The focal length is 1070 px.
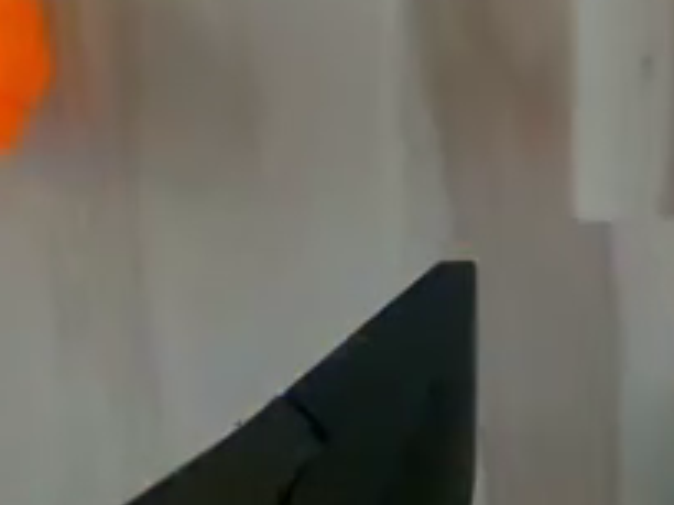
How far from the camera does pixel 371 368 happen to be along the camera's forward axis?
82 millimetres

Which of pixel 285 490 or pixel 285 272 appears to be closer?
pixel 285 490

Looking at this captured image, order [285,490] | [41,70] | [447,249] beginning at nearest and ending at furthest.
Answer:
[285,490]
[41,70]
[447,249]

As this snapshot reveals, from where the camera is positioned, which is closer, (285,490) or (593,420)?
(285,490)

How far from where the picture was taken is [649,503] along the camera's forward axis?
29.2 centimetres

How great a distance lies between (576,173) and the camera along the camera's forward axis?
27.0 cm

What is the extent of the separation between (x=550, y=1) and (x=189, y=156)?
0.319 feet

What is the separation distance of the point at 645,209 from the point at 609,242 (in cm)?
1.3

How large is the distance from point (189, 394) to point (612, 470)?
113 millimetres

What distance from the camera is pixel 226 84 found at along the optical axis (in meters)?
0.267

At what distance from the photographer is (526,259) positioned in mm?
276

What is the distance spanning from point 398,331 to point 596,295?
0.651 feet

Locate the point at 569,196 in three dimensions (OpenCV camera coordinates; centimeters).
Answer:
(6.0, -1.4, 27.1)

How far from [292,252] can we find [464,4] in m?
0.076

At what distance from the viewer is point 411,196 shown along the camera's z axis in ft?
0.894

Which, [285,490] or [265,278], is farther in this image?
[265,278]

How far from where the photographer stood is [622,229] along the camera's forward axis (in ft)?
0.896

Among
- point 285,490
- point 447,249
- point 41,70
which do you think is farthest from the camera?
point 447,249

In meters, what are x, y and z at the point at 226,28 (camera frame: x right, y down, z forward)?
(-0.026, -0.055, 0.264)

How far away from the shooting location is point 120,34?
0.265 metres

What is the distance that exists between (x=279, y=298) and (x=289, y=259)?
1.1 cm

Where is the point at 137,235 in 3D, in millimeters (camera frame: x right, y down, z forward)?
(-48, -5, 277)

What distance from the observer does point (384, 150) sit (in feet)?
0.885
